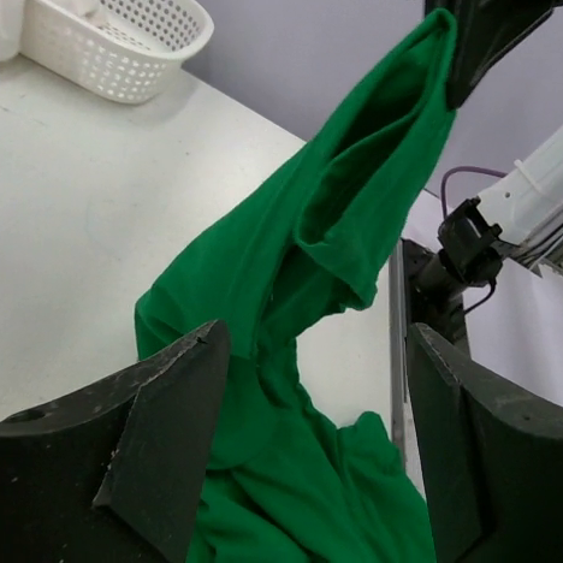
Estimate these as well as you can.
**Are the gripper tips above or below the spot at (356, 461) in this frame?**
In the frame, the gripper tips are above the spot at (356, 461).

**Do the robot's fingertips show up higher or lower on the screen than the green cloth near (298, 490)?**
In the image, the robot's fingertips appear higher than the green cloth near (298, 490).

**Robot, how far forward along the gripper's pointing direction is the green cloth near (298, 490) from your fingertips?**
Around 0.4 inches forward.

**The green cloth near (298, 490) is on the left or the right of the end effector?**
Left for the green cloth near (298, 490).

